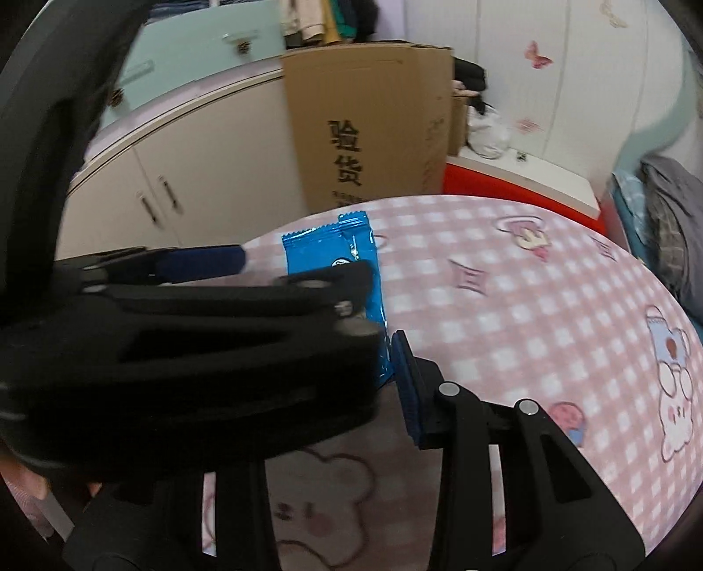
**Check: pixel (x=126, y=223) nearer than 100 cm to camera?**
Yep.

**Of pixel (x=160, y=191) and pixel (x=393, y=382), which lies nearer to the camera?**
pixel (x=393, y=382)

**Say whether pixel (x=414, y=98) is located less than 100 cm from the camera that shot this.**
Yep.

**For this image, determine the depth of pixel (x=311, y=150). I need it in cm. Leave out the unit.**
82.6

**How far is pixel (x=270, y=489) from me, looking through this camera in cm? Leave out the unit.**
8.6

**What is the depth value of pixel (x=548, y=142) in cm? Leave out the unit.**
89.3

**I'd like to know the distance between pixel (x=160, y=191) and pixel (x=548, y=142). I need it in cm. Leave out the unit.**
146.8

